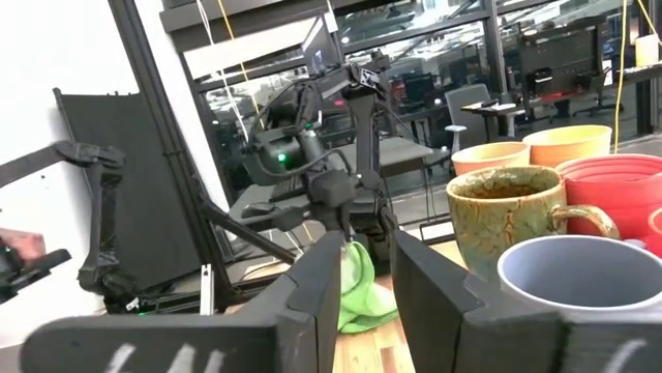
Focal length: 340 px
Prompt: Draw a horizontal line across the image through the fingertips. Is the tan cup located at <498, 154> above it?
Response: Yes.

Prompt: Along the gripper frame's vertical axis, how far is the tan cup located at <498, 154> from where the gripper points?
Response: 5.1 centimeters down.

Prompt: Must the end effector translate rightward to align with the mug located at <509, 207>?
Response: Yes.

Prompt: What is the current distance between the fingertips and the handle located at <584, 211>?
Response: About 23.2 centimeters.

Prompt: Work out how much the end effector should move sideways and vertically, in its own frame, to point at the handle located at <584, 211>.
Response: 17.9 centimeters right, then 5.3 centimeters down.

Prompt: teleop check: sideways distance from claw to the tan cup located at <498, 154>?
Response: 18.2 centimeters right.

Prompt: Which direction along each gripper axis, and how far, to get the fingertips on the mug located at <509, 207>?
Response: 13.2 centimeters right, then 5.8 centimeters down, then 15.8 centimeters forward.

